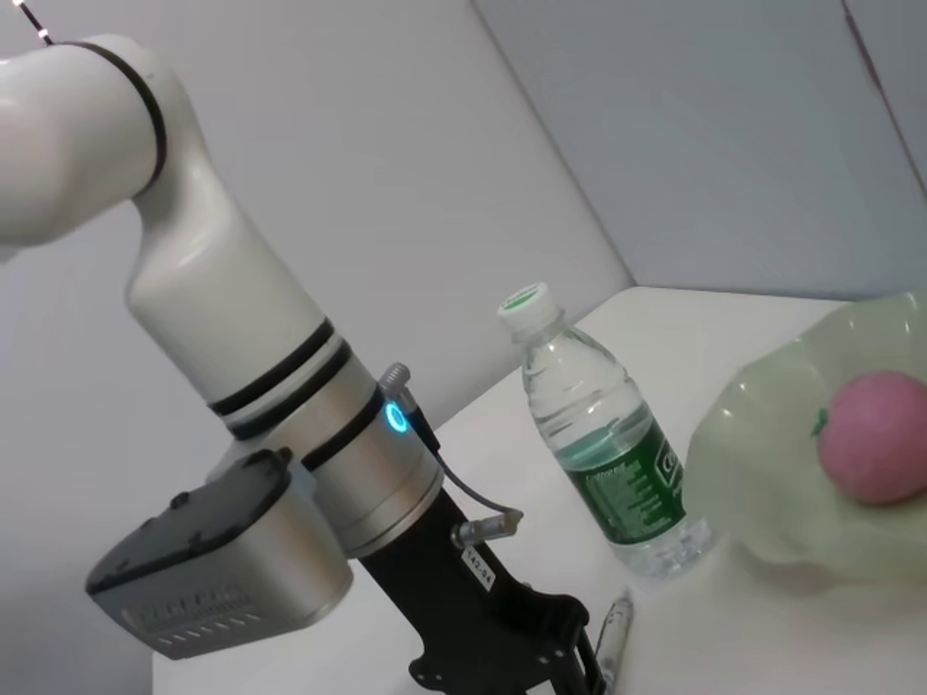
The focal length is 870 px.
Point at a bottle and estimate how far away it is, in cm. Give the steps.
Position in the image: (594, 419)
Opposite edges: (514, 294), (688, 566)
Span in the image = √((688 − 514)² + (566 − 294)²) = 323 px
Physical span ≈ 18.1 cm
Depth = focal length × physical span / span in the image = 870 × 18.1 / 323 = 48.8 cm
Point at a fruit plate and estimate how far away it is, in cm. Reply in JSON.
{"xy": [758, 481], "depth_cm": 48.4}
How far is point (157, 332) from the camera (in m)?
0.333
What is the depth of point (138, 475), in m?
0.833
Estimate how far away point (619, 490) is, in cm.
47.5
